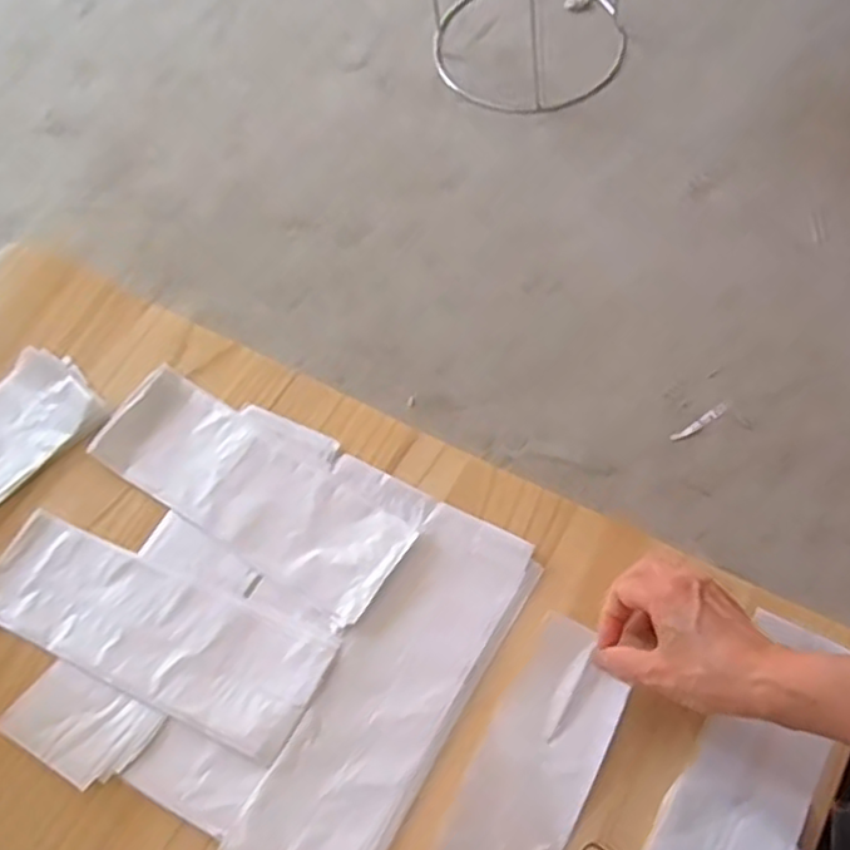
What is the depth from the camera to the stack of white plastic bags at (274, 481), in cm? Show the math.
Opposite edges: (128, 399), (384, 582)
Physical span across the view ≈ 22.2 cm
Apparent span = √((384 − 128)² + (582 − 399)²) = 315 px
Focal length ≈ 810 px
Distance from the camera = focal length × physical span / apparent span = 810 × 22.2 / 315 = 57.1 cm
